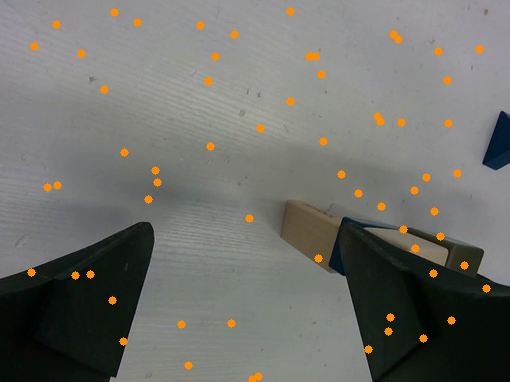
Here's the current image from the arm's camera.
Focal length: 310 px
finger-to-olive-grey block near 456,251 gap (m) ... 0.107
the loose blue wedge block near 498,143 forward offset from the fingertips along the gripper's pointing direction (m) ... 0.172
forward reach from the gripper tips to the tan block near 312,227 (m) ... 0.039
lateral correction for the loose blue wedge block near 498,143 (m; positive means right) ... +0.260
